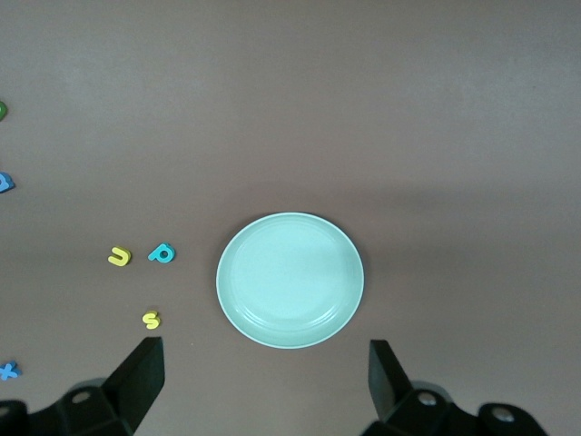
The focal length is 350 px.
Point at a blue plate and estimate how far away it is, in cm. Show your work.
Position in the image: (289, 277)
Endpoints: (216, 280), (363, 280)
Size in pixels = 363 - 216 = 147 px
True size ≈ 19.7 cm
Distance = focal length * true size / size in pixels = 350 * 19.7 / 147 = 46.9 cm
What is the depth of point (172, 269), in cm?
48.7
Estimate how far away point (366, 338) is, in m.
0.523
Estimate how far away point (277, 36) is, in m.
0.417
